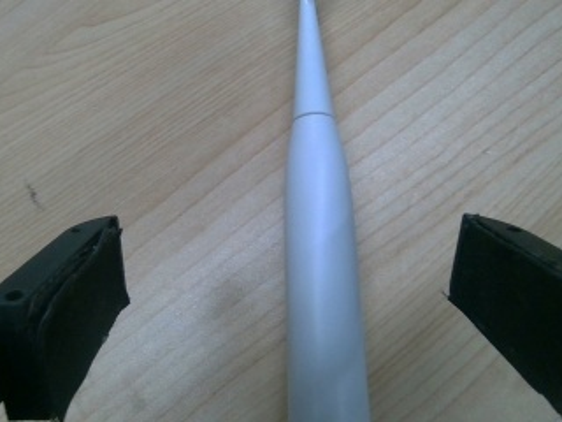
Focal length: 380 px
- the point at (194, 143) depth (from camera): 0.162 metres.
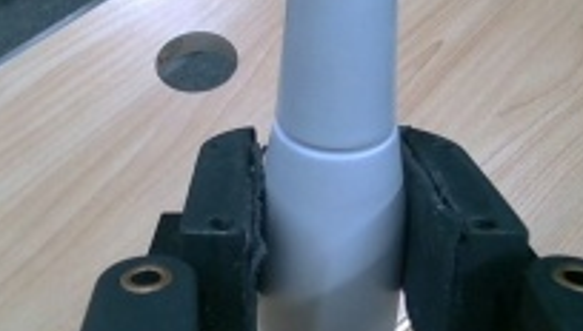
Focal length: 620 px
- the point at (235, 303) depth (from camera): 0.078 metres.
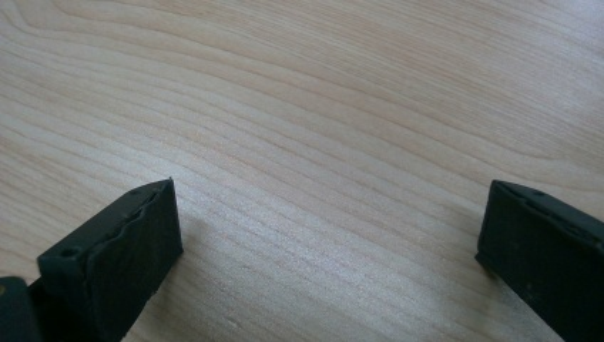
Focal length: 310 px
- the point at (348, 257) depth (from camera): 0.097 metres.
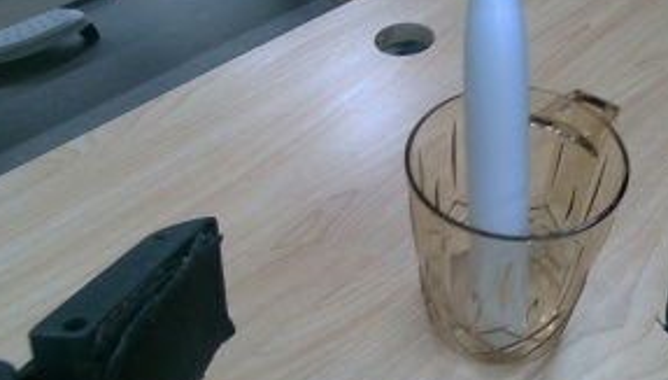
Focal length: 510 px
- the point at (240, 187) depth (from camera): 0.329 metres.
